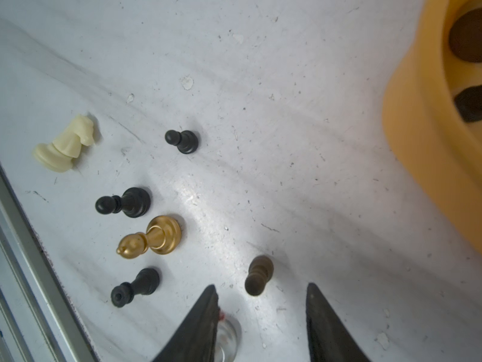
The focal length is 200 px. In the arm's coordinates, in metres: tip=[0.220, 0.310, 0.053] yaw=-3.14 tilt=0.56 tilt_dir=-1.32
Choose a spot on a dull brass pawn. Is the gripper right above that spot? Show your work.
Dull brass pawn: at (258, 276)
Spot straight below the gripper: (265, 280)
Error right in the picture ≈ -0.005 m
Error up in the picture ≈ 0.002 m
Picture right, in the arm's axes = (cos(yaw), sin(yaw)) = (cos(-3.14), sin(-3.14)) = (-1.000, -0.002)
Picture up, in the arm's axes = (-sin(yaw), cos(yaw)) = (0.002, -1.000)
Move = error right × picture right + error up × picture up = -0.005 × (-1.000, -0.002) + 0.002 × (0.002, -1.000) = (0.005, -0.002) m
New position = tip + move = (0.220, 0.310) + (0.005, -0.002) = (0.225, 0.308) m
Length of the move = √(0.005² + (-0.002)²) = 0.005 m
Lined up (within 0.02 m)? 0.005 < 0.02, so yes
